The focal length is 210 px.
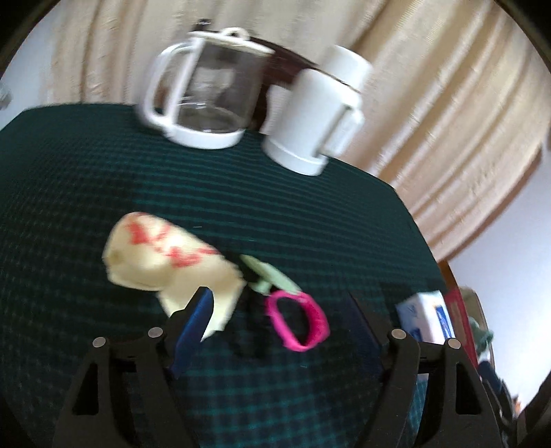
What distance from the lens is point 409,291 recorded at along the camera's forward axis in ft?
0.993

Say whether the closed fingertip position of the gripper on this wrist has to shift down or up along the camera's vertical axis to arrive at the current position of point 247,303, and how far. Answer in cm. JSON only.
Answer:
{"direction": "down", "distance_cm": 2.9}

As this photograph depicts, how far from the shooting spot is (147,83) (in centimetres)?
17.8

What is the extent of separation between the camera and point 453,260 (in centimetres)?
191.8

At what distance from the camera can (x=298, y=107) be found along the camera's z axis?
303 mm

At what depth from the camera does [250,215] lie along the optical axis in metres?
0.257

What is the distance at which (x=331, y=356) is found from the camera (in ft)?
0.600

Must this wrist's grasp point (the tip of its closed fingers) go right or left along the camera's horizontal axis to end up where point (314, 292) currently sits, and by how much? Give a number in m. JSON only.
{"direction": "right", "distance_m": 0.042}

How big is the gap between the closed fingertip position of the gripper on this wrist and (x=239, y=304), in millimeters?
68

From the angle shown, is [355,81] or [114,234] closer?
[114,234]

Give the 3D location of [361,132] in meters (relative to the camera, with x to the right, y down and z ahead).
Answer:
(0.289, -0.339, 0.618)

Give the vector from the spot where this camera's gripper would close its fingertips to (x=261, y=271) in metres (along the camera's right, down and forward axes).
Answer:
(-0.013, 0.001, 0.065)

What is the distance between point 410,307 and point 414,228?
0.327m

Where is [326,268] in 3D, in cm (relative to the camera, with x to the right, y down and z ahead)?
(6.3, 4.3, 25.6)

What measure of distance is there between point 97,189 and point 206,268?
178 millimetres

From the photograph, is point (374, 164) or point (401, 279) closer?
point (401, 279)

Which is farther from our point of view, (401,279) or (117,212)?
(401,279)

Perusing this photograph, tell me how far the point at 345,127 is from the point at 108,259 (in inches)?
13.40

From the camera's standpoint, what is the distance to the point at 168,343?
6.6 centimetres

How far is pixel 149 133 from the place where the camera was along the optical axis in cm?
27.7

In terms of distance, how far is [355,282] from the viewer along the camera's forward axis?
26.1cm

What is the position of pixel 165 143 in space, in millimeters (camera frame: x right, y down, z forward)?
(-171, -139, 277)

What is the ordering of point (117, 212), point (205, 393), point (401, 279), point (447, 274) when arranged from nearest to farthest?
point (205, 393) < point (117, 212) < point (401, 279) < point (447, 274)

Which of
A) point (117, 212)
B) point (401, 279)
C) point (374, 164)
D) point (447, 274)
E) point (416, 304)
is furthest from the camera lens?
point (447, 274)

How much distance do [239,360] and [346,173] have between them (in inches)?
17.99

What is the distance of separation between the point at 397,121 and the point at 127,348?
2.493 feet

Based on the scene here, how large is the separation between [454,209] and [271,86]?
3.738ft
